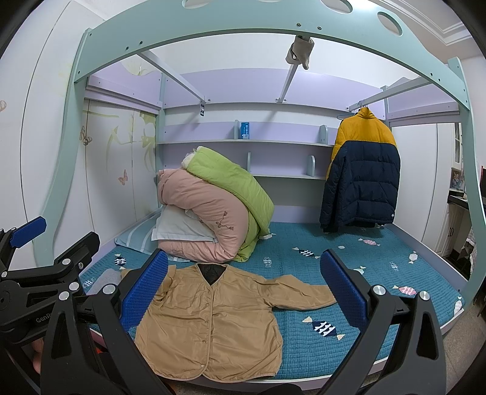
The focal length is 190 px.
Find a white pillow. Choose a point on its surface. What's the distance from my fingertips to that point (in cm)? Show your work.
Where the fingertips would meet: at (243, 250), depth ≈ 12.9 cm
White pillow: at (174, 224), depth ≈ 94.4 cm
Forward = object depth − fingertip depth = 94.4 − 12.9 = 81.5 cm
Right of the fingertips ≈ -35.6 cm
Down from the fingertips ≈ 9.8 cm
Distance = √(forward² + right² + down²) = √(81.5² + (-35.6)² + 9.8²) = 89.5 cm
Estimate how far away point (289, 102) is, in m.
1.24
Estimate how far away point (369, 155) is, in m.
0.98
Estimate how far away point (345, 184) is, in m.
1.02
